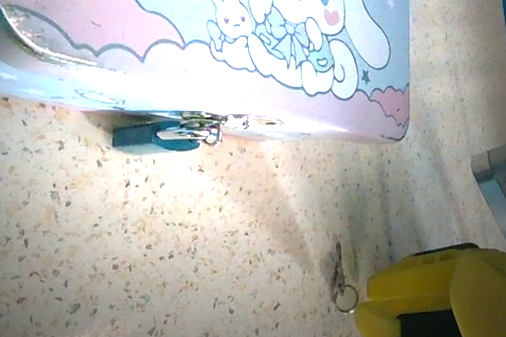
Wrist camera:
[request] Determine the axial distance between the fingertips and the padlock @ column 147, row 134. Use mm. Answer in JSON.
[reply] {"value_mm": 80}
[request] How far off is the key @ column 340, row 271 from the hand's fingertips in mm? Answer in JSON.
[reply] {"value_mm": 218}
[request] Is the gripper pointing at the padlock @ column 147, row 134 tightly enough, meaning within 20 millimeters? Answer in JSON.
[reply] {"value": false}
